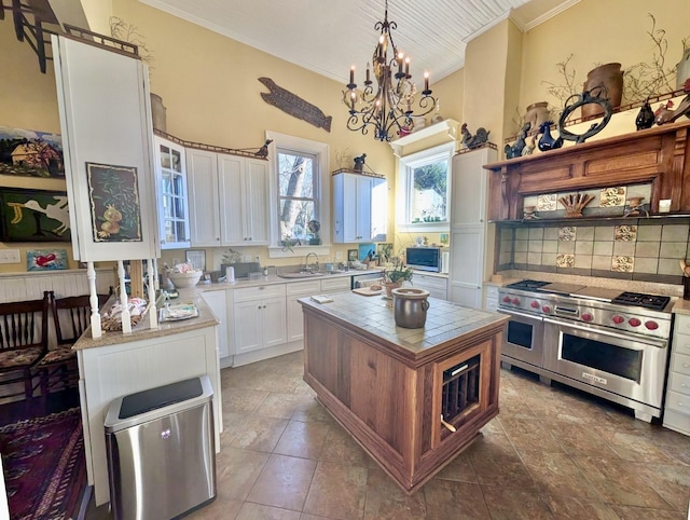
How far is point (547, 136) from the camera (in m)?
2.701
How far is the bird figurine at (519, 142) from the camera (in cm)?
291.4
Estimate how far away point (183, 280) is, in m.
2.891
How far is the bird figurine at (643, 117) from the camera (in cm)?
224.2
